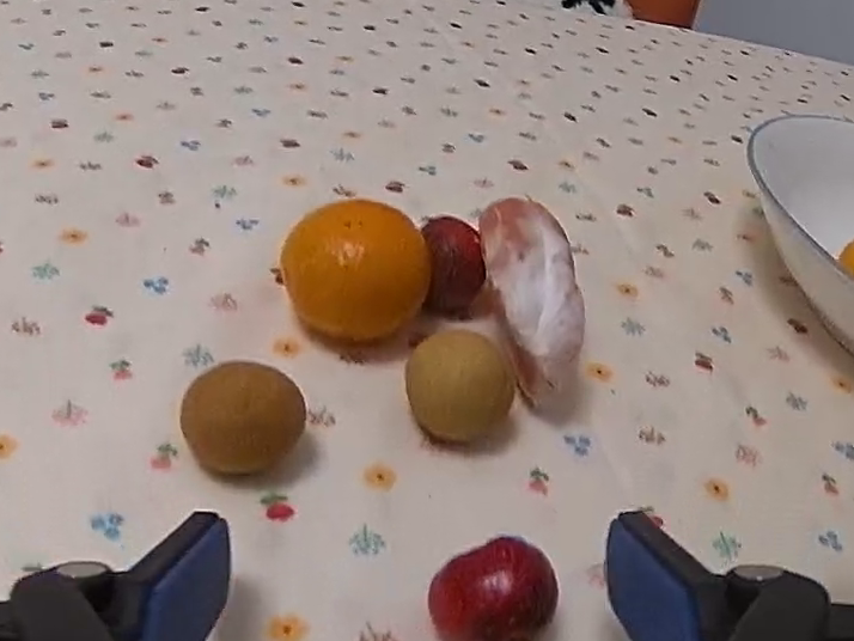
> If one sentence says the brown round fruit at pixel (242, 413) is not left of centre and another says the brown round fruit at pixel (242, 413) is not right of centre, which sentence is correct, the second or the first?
The second
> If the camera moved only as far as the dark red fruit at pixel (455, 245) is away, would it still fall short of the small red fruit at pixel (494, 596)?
No
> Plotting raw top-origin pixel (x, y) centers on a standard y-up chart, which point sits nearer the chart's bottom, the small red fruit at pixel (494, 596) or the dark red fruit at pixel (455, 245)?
The dark red fruit
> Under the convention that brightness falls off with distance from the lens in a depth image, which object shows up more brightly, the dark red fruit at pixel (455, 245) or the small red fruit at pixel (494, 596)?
The small red fruit
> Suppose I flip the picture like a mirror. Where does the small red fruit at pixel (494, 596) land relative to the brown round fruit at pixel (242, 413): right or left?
Left
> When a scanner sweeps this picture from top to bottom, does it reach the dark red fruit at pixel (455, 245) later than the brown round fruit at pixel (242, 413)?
No
